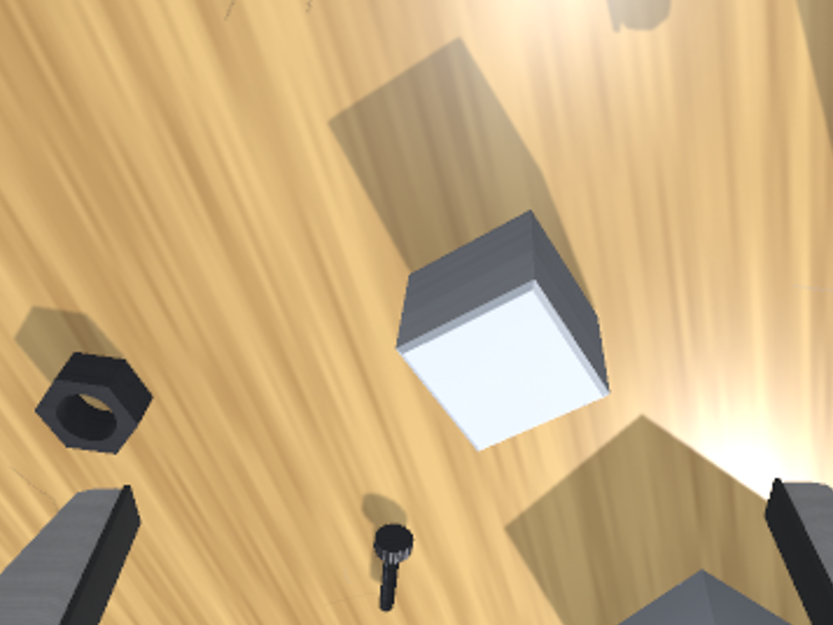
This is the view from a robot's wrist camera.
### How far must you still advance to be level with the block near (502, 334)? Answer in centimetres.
2.5cm

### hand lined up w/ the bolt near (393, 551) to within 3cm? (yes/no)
no

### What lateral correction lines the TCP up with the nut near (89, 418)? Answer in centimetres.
left by 8.1cm

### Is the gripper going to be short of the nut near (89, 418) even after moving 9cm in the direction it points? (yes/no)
no

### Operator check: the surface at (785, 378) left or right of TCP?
right

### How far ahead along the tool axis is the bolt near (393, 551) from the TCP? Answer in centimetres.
4.8cm

